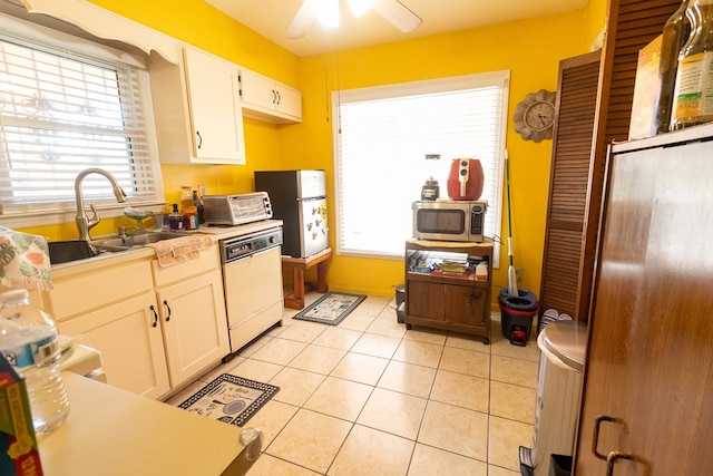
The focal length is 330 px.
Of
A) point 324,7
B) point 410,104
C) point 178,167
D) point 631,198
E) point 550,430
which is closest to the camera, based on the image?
point 631,198

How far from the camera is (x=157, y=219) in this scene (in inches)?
90.7

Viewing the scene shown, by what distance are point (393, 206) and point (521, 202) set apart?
1.18 meters

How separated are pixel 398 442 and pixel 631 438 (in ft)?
4.08

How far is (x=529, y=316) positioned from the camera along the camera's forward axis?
2494mm

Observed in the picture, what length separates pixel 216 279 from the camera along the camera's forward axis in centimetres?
218

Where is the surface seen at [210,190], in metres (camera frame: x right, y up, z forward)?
(-1.27, 0.41, 2.81)

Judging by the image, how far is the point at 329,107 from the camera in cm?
343

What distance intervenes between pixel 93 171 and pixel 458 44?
294 cm

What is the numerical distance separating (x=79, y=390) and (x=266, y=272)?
194cm

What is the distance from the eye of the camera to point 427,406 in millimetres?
1899

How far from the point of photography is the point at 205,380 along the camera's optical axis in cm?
216

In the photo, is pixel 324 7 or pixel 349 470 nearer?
pixel 349 470

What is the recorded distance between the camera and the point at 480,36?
2822 mm

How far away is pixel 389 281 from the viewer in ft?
11.6

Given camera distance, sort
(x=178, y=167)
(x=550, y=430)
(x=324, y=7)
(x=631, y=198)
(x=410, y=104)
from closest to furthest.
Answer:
(x=631, y=198) < (x=550, y=430) < (x=324, y=7) < (x=178, y=167) < (x=410, y=104)

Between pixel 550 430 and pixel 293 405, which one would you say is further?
pixel 293 405

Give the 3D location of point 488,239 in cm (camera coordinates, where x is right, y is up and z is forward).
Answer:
(108, -1, 267)

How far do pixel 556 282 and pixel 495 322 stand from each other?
0.76 m

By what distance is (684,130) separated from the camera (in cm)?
50

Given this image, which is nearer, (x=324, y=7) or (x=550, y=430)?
(x=550, y=430)

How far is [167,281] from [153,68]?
1.51 m

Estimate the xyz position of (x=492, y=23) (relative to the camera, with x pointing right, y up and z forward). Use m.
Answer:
(1.16, 1.81, 2.76)
